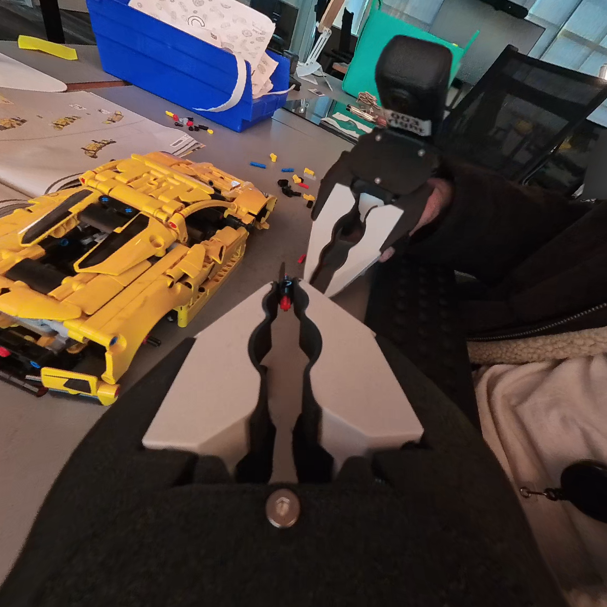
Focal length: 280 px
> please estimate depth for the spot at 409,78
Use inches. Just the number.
7.0
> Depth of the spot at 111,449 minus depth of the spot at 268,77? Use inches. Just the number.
-19.2
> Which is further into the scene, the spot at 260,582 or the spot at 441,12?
spot at 441,12
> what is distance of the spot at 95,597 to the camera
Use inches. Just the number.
1.5
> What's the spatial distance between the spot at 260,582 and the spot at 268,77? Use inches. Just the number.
27.3
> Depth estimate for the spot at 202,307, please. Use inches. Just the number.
8.7
